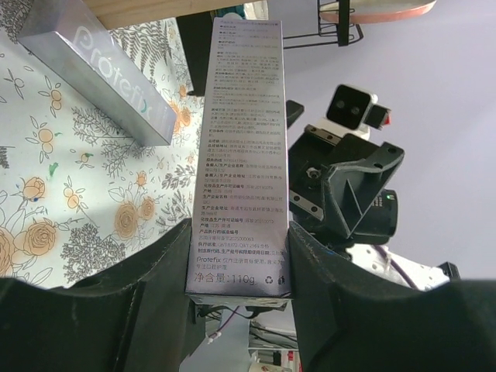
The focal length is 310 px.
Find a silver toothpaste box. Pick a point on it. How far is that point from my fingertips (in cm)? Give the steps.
Where the fingertips would meet: pixel (239, 225), depth ~ 14.9 cm
Silver toothpaste box: pixel (63, 32), depth ~ 21.5 cm
Forward = object depth - fingertip depth = 21.5 - 14.9 = 6.6 cm
Right of the fingertips ~ -12.7 cm
Down from the fingertips ~ -13.0 cm
Straight-line distance = sqrt(forward**2 + right**2 + down**2) = sqrt(6.6**2 + (-12.7)**2 + (-13.0)**2) = 19.3 cm
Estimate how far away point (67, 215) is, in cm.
26.3
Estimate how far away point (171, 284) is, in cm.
9.8
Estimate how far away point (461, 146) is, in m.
0.68
